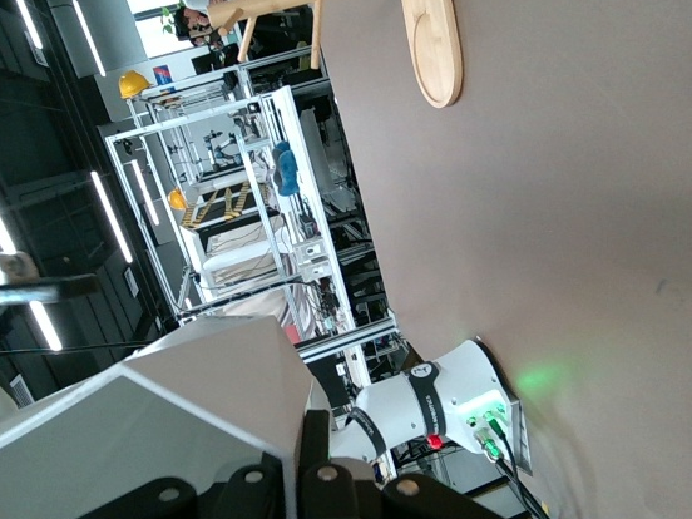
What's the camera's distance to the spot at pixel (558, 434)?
29.4 inches
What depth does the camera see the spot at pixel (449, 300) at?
41.4 inches
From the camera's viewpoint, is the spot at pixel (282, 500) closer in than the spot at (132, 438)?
yep
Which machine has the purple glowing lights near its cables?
The white robot arm, but its lights are green
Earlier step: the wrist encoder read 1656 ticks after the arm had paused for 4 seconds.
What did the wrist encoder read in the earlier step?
1656 ticks
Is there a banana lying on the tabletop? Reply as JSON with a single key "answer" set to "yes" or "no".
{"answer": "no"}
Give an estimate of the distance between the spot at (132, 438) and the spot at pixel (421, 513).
4.1 inches
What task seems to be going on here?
A robot seems to be getting ready to handle a wooden item on a table.
